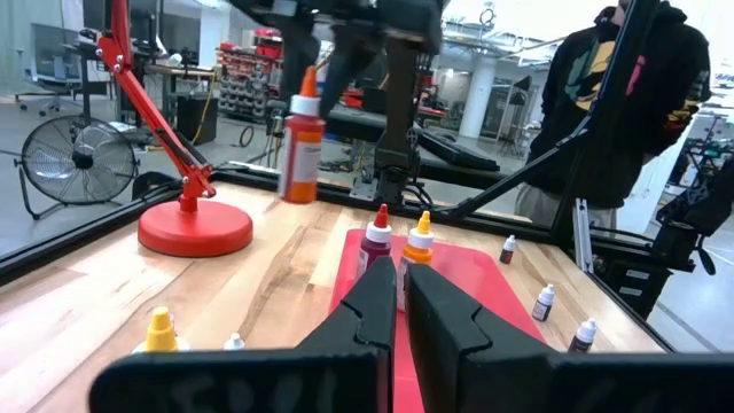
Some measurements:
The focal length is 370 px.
With respect to the orange bottle at [304, 145], the fingertips show up on the right side of the frame.
For the orange-yellow bottle at [416, 250] to get to the orange bottle at [304, 145], it must be dragged across the image to the left.
To place the orange bottle at [304, 145] at the red tray at [465, 264], the robot would have to move it horizontally to the right in the image.
The way the orange-yellow bottle at [416, 250] must go, vertically in the frame, to land at the orange bottle at [304, 145] is up.
Toward the red tray at [465, 264], the orange bottle at [304, 145] must move in the image in this vertical direction: down.
